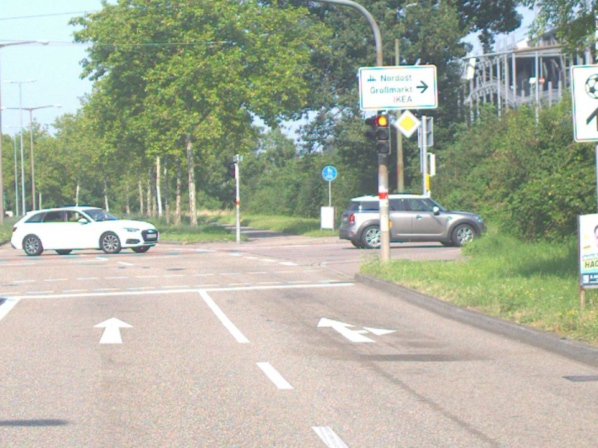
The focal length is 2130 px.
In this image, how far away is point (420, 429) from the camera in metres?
14.6

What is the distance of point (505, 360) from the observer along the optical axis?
69.1 feet

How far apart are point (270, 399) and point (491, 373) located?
324 cm

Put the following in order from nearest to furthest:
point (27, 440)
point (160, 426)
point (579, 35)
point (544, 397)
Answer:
point (27, 440)
point (160, 426)
point (544, 397)
point (579, 35)

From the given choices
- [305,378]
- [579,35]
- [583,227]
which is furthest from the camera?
[583,227]

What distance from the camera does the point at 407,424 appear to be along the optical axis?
1510cm

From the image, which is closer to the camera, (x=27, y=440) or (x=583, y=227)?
(x=27, y=440)

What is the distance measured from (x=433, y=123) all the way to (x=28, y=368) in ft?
79.0

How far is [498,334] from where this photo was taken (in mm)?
25375

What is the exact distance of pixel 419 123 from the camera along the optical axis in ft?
141

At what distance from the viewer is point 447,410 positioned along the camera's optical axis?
634 inches

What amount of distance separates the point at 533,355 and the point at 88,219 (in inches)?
1664

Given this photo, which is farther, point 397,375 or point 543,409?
point 397,375

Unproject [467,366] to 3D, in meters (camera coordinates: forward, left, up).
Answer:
(20.36, -1.60, -1.35)

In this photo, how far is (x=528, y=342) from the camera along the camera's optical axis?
24.0 meters

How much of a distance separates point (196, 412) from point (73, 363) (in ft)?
16.6

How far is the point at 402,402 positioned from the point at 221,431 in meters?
2.58

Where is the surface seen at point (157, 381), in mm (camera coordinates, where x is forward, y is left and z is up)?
(18563, 1232, -1370)

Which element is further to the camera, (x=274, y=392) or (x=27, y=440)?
(x=274, y=392)

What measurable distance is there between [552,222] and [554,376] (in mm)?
25914

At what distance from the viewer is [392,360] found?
69.0 feet

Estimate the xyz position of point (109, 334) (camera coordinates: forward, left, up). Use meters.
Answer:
(25.08, 2.24, -1.30)

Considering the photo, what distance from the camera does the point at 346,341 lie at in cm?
2417
